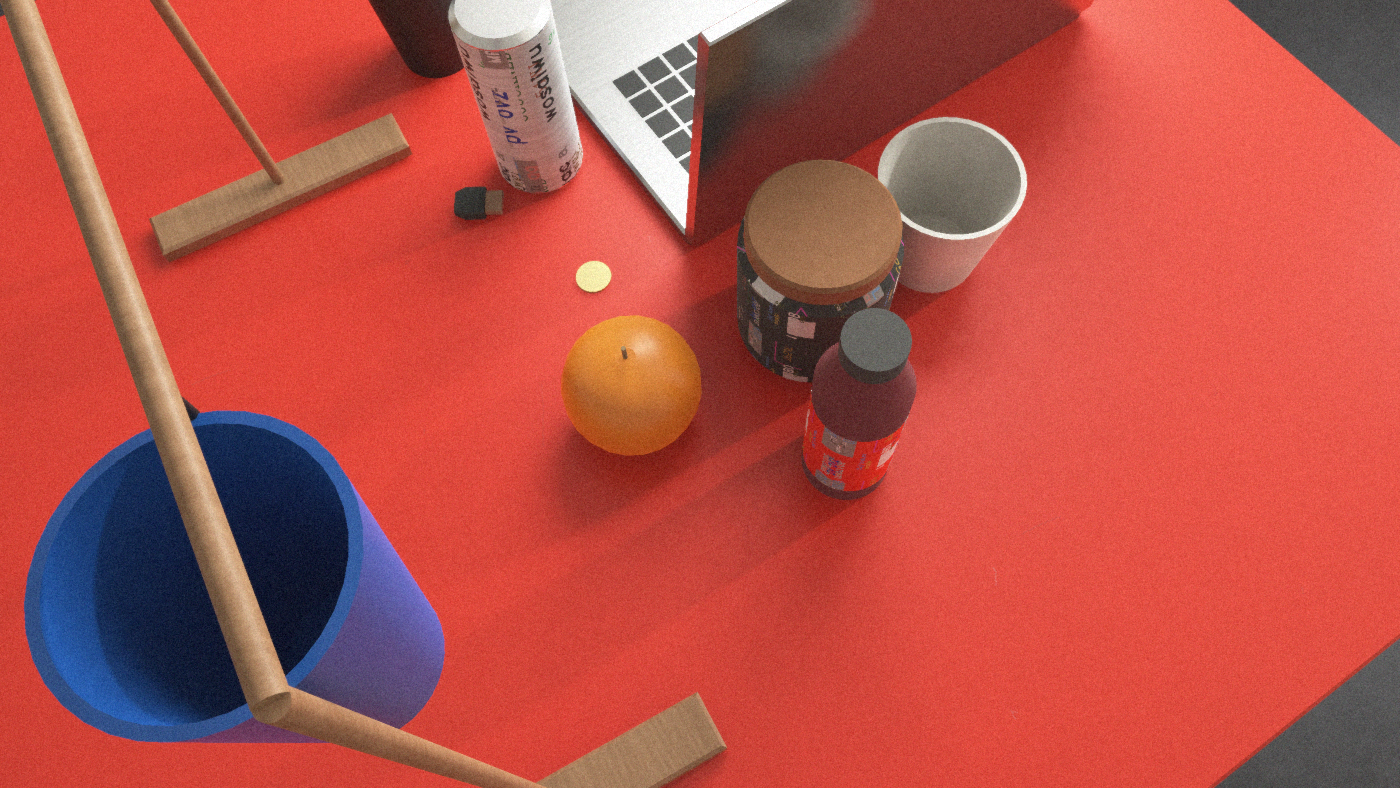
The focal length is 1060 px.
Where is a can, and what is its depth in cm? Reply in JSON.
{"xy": [520, 89], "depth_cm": 56.5}
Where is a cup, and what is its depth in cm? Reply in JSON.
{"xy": [156, 614], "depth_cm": 24.7}
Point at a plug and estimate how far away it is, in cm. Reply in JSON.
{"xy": [478, 203], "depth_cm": 64.4}
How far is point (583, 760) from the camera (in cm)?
50.9
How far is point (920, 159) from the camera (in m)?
0.596
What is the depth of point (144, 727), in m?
0.199
